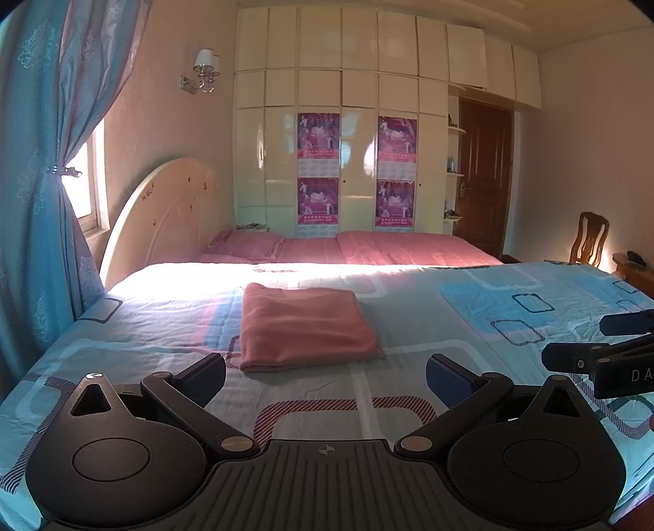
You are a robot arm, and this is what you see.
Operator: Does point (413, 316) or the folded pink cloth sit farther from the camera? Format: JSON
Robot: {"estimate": "point (413, 316)"}
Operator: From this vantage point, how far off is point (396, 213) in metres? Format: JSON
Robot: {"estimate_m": 2.90}
